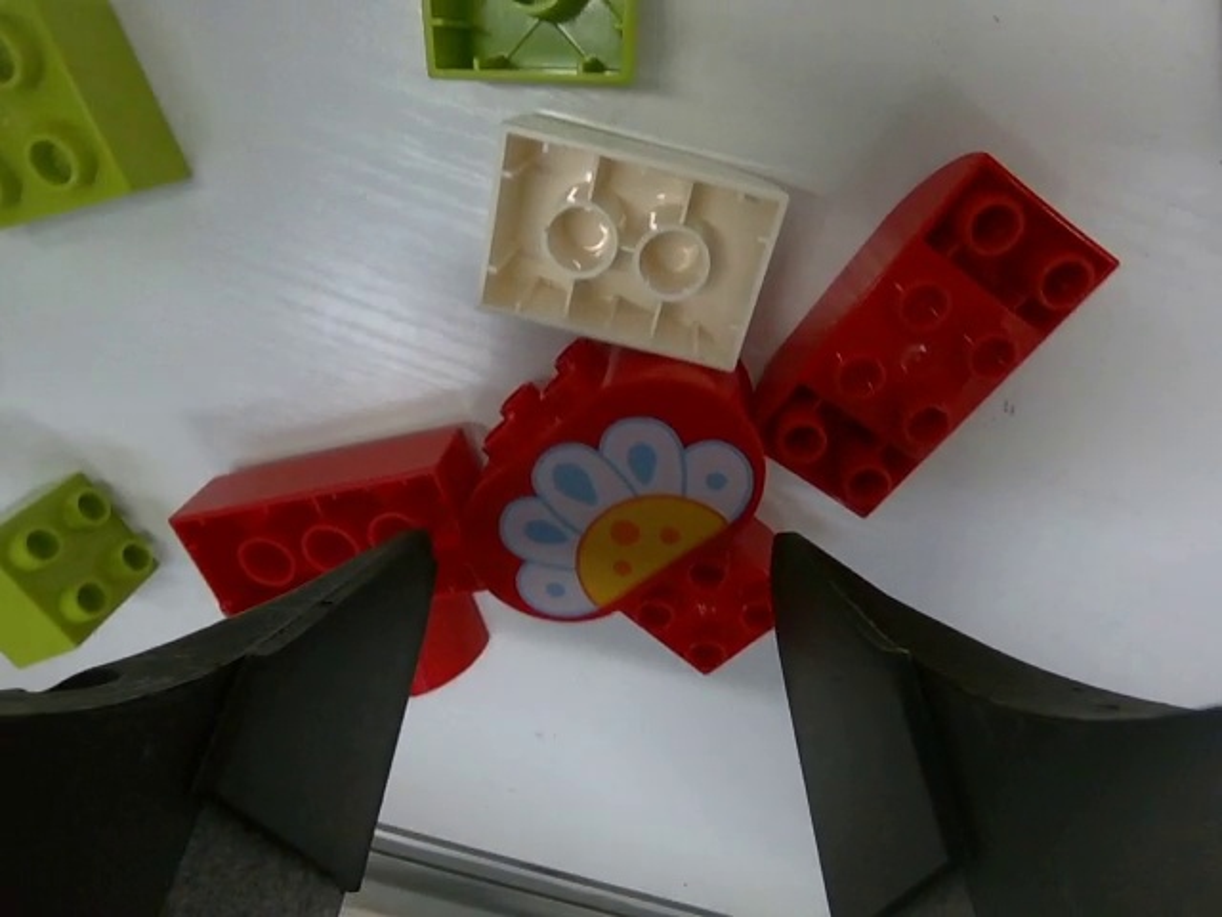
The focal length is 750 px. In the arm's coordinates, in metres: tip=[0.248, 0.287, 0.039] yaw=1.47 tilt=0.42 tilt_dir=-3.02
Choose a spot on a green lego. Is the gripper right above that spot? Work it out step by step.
Green lego: pixel (73, 562)
Where the gripper would land: (598, 549)
Error right in the image ~ -0.124 m
Error up in the image ~ -0.016 m
Image right, in the arm's axes = (cos(yaw), sin(yaw)) = (cos(1.47), sin(1.47)) = (0.101, 0.995)
Image up, in the arm's axes = (-sin(yaw), cos(yaw)) = (-0.995, 0.101)
Move = error right * image right + error up * image up = -0.124 * (0.101, 0.995) + (-0.016) * (-0.995, 0.101) = (0.003, -0.125) m
New position = tip + move = (0.248, 0.287) + (0.003, -0.125) = (0.251, 0.162) m
Distance to move = sqrt(0.003**2 + (-0.125)**2) = 0.125 m
Lined up (within 0.02 m)? 0.125 >= 0.02, so no
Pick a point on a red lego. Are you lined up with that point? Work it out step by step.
Red lego: pixel (625, 467)
Where the gripper would land: (598, 549)
Error right in the image ~ 0.005 m
Error up in the image ~ 0.022 m
Image right, in the arm's axes = (cos(yaw), sin(yaw)) = (cos(1.47), sin(1.47)) = (0.101, 0.995)
Image up, in the arm's axes = (-sin(yaw), cos(yaw)) = (-0.995, 0.101)
Move = error right * image right + error up * image up = 0.005 * (0.101, 0.995) + 0.022 * (-0.995, 0.101) = (-0.021, 0.007) m
New position = tip + move = (0.248, 0.287) + (-0.021, 0.007) = (0.227, 0.294) m
Distance to move = sqrt((-0.021)**2 + 0.007**2) = 0.022 m
Lined up (within 0.02 m)? 0.022 >= 0.02, so no
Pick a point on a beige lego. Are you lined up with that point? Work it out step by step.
Beige lego: pixel (634, 243)
Where the gripper would land: (598, 549)
Error right in the image ~ 0.006 m
Error up in the image ~ 0.059 m
Image right, in the arm's axes = (cos(yaw), sin(yaw)) = (cos(1.47), sin(1.47)) = (0.101, 0.995)
Image up, in the arm's axes = (-sin(yaw), cos(yaw)) = (-0.995, 0.101)
Move = error right * image right + error up * image up = 0.006 * (0.101, 0.995) + 0.059 * (-0.995, 0.101) = (-0.058, 0.012) m
New position = tip + move = (0.248, 0.287) + (-0.058, 0.012) = (0.190, 0.299) m
Distance to move = sqrt((-0.058)**2 + 0.012**2) = 0.059 m
Lined up (within 0.02 m)? 0.059 >= 0.02, so no
